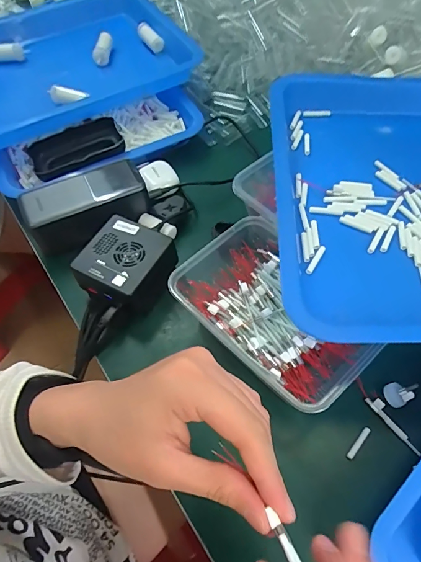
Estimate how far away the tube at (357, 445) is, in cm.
31.9
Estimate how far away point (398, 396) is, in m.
0.317
